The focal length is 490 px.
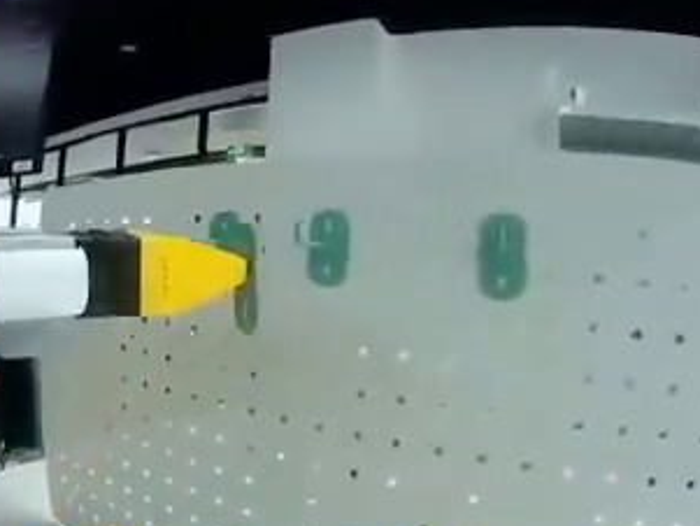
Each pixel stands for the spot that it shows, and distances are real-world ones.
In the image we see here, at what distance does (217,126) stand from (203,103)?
0.244 meters

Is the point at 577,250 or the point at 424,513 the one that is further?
the point at 424,513

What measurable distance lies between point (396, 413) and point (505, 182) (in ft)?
0.467

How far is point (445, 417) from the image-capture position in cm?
26.4

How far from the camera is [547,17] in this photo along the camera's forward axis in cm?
240.3

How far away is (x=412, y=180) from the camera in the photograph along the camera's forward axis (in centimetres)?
27.6

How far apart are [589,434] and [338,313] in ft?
0.531

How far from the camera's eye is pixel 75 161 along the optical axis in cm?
481.0

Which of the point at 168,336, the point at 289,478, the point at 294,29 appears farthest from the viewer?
the point at 294,29

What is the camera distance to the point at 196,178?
0.338m

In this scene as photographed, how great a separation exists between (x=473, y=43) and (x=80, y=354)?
2831mm

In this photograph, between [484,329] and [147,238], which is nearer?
[147,238]

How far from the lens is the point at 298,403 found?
0.986ft

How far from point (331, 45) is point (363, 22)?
0.260 m

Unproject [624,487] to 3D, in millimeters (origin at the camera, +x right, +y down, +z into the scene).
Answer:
(157, 115, 220)

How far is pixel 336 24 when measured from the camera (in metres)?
2.882

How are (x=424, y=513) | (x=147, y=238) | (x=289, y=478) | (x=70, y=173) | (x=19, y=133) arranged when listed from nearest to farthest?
1. (x=147, y=238)
2. (x=424, y=513)
3. (x=289, y=478)
4. (x=19, y=133)
5. (x=70, y=173)

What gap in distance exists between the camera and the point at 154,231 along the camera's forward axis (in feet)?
1.158

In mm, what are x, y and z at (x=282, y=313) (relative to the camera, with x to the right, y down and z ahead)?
(-42, 31, 307)

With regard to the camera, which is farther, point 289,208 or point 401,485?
point 289,208

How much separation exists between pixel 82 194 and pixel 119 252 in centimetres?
30.8

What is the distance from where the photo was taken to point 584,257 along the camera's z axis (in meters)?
0.238

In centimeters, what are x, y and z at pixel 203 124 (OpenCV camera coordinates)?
(-126.0, -125.7, 413.3)
